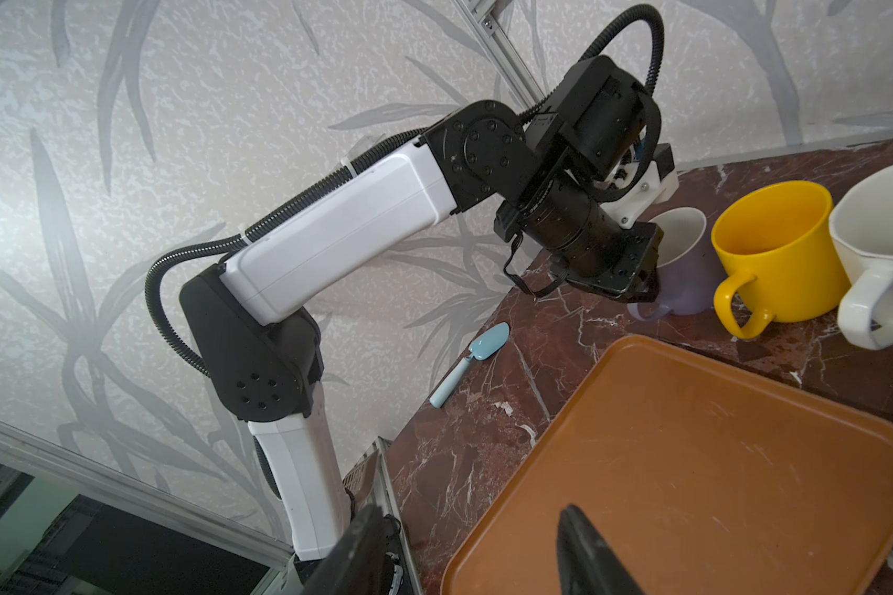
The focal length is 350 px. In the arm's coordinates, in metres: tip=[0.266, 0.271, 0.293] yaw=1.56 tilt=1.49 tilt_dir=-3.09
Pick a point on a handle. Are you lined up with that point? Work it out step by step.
Handle: at (878, 280)
Going straight down, the gripper lands: below the picture
Gap right in the picture ≈ 0.189 m
Gap up in the picture ≈ 0.141 m
Picture right, in the arm's axes = (cos(yaw), sin(yaw)) = (cos(1.56), sin(1.56)) = (0.011, 1.000)
Picture up, in the arm's axes = (-sin(yaw), cos(yaw)) = (-1.000, 0.011)
Move = gap right · picture right + gap up · picture up = 0.189 · (0.011, 1.000) + 0.141 · (-1.000, 0.011) = (-0.139, 0.191) m
New position = tip + move = (0.266, 0.271) + (-0.139, 0.191) = (0.127, 0.462) m
Distance to move = √((-0.139)² + 0.191²) = 0.236 m
Lined up (within 0.02 m)? 0.236 ≥ 0.02, so no
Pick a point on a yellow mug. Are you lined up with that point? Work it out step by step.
Yellow mug: at (787, 204)
Going straight down, the gripper lands: below the picture
Gap right in the picture ≈ 0.222 m
Gap up in the picture ≈ 0.264 m
Picture right, in the arm's axes = (cos(yaw), sin(yaw)) = (cos(1.56), sin(1.56)) = (0.011, 1.000)
Picture up, in the arm's axes = (-sin(yaw), cos(yaw)) = (-1.000, 0.011)
Move = gap right · picture right + gap up · picture up = 0.222 · (0.011, 1.000) + 0.264 · (-1.000, 0.011) = (-0.262, 0.225) m
New position = tip + move = (0.266, 0.271) + (-0.262, 0.225) = (0.004, 0.496) m
Distance to move = √((-0.262)² + 0.225²) = 0.345 m
Lined up (within 0.02 m)? 0.345 ≥ 0.02, so no
